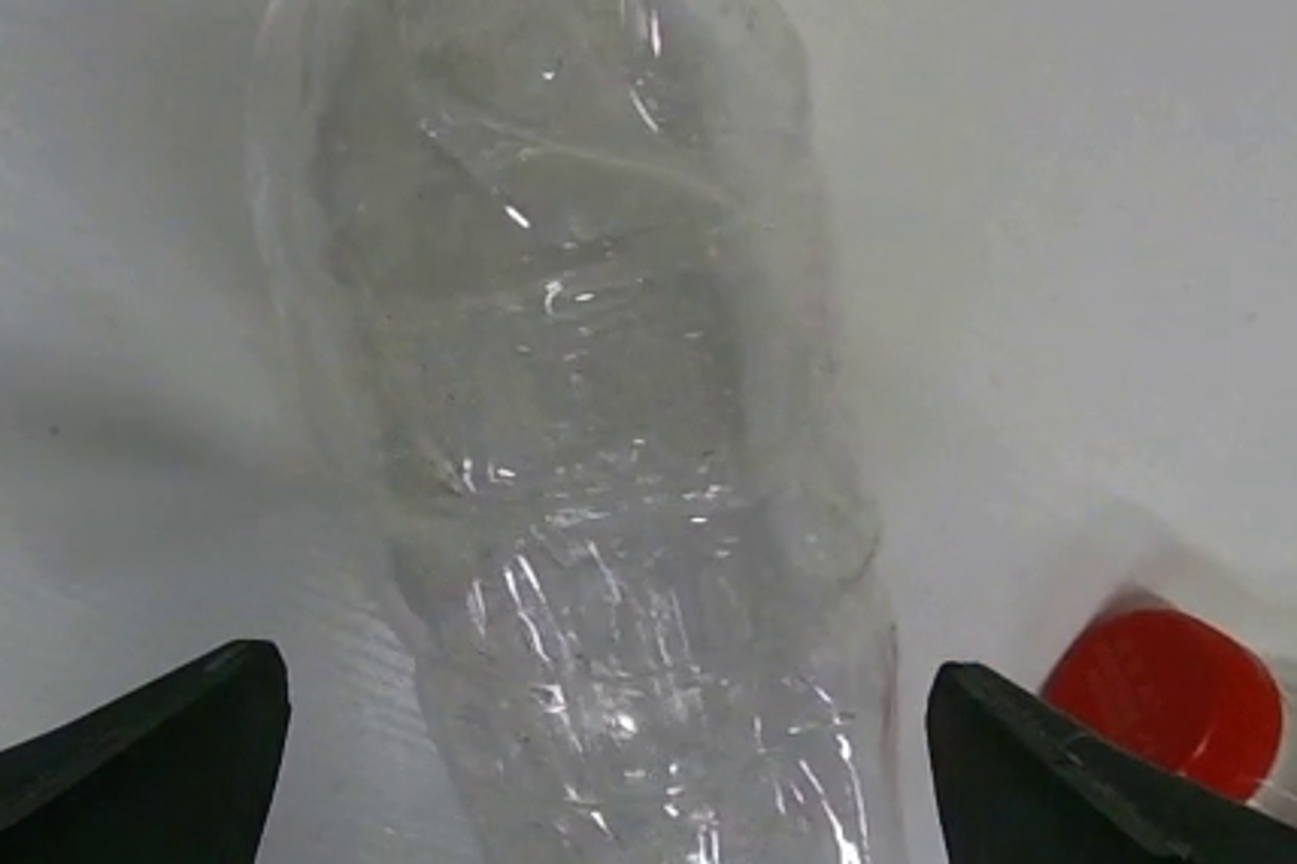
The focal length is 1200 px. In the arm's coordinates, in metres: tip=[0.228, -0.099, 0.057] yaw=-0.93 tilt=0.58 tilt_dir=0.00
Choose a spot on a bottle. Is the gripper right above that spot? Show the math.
Bottle: at (537, 198)
Spot straight below the gripper: (509, 539)
Error right in the image ≈ 0.007 m
Error up in the image ≈ 0.052 m
Image right, in the arm's axes = (cos(yaw), sin(yaw)) = (cos(-0.93), sin(-0.93)) = (0.598, -0.802)
Image up, in the arm's axes = (-sin(yaw), cos(yaw)) = (0.802, 0.598)
Move = error right × image right + error up × image up = 0.007 × (0.598, -0.802) + 0.052 × (0.802, 0.598) = (0.046, 0.025) m
Goal = tip + move = (0.228, -0.099) + (0.046, 0.025) = (0.274, -0.074) m
Distance to move = √(0.046² + 0.025²) = 0.052 m
Lined up (within 0.02 m)? 0.052 ≥ 0.02, so no
